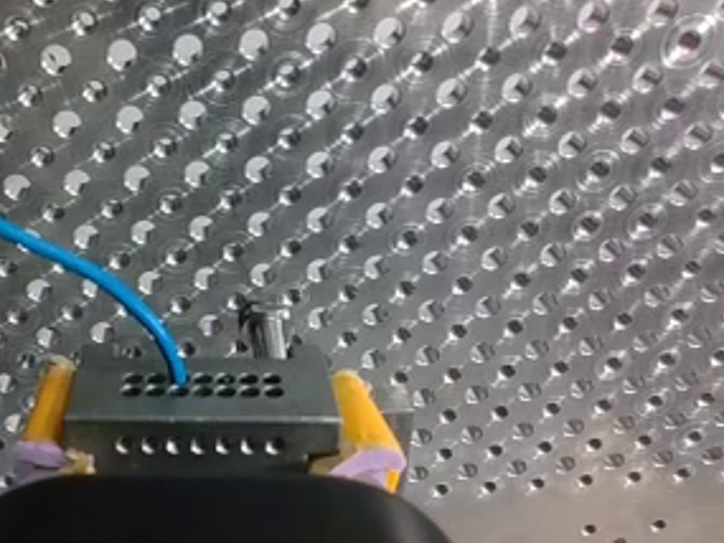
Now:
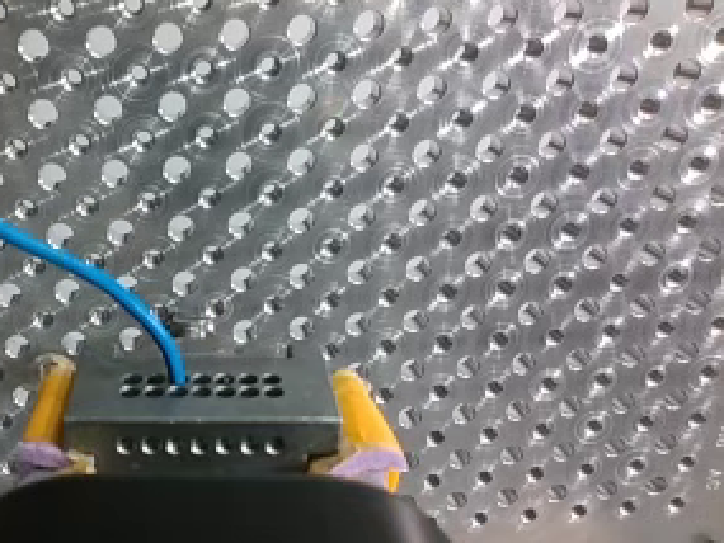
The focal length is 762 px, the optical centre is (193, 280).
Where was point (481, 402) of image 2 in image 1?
[493, 384]
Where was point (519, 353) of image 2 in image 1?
[532, 340]
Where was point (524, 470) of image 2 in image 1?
[534, 444]
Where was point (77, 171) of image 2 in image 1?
[102, 176]
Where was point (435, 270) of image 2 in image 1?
[452, 264]
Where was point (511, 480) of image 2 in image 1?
[521, 453]
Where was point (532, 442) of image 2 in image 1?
[542, 420]
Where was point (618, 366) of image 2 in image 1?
[630, 351]
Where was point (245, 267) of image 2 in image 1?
[265, 263]
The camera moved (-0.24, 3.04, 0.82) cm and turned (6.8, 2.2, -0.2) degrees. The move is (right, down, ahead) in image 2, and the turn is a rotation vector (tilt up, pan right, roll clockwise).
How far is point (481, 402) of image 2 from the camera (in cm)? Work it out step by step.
Same point in image 1: (493, 384)
Lens distortion: small
Corrected for the turn = (493, 384) rotated by (-6.8, -2.2, 0.2) degrees = (466, 477)
Parallax in y = 477 - 402 = 75 px
Pixels from centre = 477 - 280 = 197 px
Depth = (focal length × move down - pixels from centre × move ahead) / parallax = (762 × 3.04 - 197 × 0.82) / 75 = (2316.48 - 161.54) / 75 = 2154.94 / 75 = 28.7 cm
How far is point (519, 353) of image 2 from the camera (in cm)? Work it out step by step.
Same point in image 1: (532, 340)
Lens distortion: small
Corrected for the turn = (532, 340) rotated by (-6.8, -2.2, 0.2) degrees = (502, 432)
Parallax in y = 432 - 353 = 79 px
Pixels from centre = 432 - 280 = 152 px
Depth = (focal length × move down - pixels from centre × move ahead) / parallax = (762 × 3.04 - 152 × 0.82) / 79 = (2316.48 - 124.64) / 79 = 2191.84 / 79 = 27.7 cm
